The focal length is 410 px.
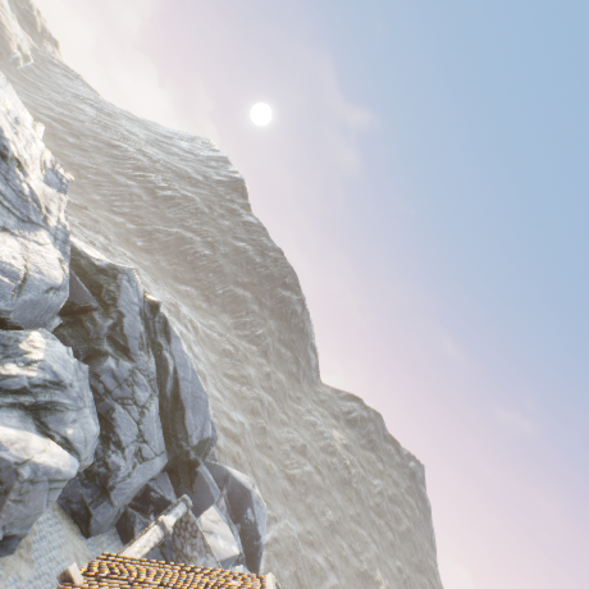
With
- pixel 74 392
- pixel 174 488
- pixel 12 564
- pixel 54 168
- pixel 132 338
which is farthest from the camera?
pixel 174 488

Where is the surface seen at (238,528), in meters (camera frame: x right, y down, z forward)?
(-3.97, 16.08, 30.49)

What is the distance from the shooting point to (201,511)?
2466cm

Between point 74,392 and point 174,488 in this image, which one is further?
point 174,488

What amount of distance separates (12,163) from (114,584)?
14624 mm

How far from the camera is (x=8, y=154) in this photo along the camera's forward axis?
14952 millimetres

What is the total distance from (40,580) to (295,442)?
6845 cm

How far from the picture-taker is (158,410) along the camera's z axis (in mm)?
22375

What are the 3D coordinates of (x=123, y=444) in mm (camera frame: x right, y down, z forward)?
(-7735, 6644, 19136)

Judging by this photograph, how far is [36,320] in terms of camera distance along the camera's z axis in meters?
15.9

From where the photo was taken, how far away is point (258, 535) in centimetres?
3057

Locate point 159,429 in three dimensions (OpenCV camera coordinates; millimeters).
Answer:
(-7052, 6860, 21987)

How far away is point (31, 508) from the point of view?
505 inches

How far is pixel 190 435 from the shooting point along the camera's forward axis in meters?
24.5

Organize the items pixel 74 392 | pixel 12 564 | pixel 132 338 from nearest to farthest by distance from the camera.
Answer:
pixel 12 564
pixel 74 392
pixel 132 338

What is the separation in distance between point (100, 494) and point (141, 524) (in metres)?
3.99

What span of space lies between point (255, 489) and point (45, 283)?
78.5ft

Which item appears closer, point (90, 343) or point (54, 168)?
point (54, 168)

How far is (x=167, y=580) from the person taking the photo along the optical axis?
9.82 m

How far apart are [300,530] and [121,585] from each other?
188ft

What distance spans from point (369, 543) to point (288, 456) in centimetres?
2497

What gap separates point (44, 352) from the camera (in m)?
15.5

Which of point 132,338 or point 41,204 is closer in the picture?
point 41,204
